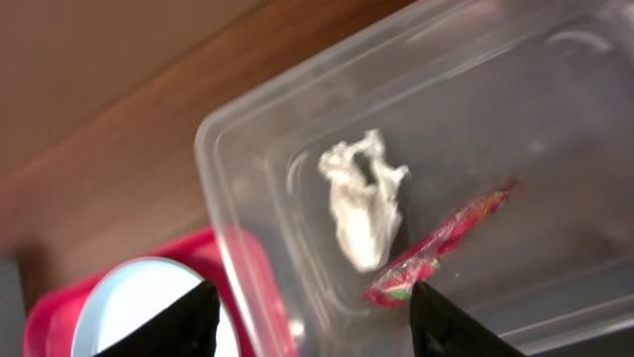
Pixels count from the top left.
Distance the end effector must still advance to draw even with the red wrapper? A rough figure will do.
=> about 12cm
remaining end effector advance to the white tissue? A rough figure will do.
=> about 14cm
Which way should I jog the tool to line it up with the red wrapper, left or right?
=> right
